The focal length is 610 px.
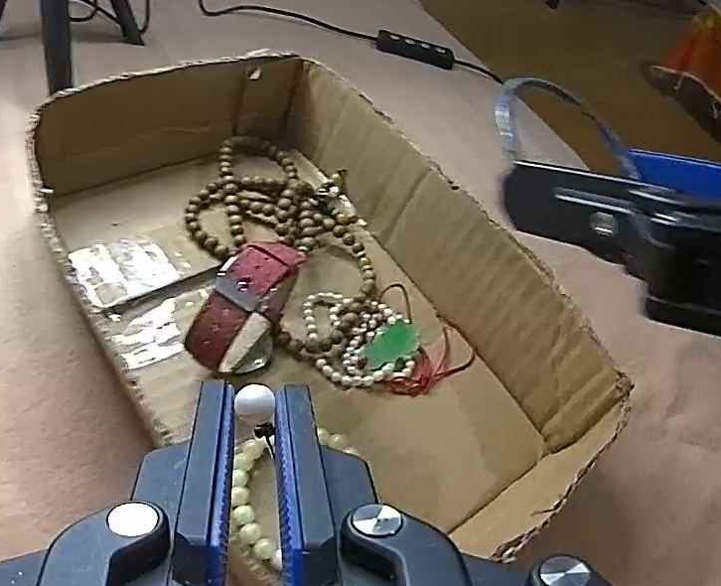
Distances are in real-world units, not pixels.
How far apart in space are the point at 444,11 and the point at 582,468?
1.427m

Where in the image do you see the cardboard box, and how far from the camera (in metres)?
[457,206], 0.292 metres

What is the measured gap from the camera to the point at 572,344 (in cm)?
26.2

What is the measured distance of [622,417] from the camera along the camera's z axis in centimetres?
22.7

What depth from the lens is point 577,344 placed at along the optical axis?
0.850ft

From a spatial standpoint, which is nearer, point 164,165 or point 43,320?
point 43,320

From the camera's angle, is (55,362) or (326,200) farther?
(326,200)

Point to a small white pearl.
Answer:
[252, 399]

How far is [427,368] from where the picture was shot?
0.932ft

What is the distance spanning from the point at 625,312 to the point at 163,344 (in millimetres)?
279

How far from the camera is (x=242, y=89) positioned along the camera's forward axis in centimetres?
32.0

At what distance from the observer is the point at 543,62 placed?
1381 millimetres

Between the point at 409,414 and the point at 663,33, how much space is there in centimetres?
220.4

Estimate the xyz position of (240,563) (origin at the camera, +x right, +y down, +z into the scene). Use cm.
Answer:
(-3.8, 9.4, 19.3)

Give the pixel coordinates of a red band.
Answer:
[247,303]

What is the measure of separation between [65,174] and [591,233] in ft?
0.815

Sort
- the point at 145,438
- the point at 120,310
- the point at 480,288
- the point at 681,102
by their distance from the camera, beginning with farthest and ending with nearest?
the point at 681,102, the point at 480,288, the point at 120,310, the point at 145,438

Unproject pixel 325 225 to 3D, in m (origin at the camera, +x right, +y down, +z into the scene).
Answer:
(-0.018, -0.035, 0.319)

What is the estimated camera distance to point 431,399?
0.276m

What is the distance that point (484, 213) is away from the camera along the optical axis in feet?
0.926
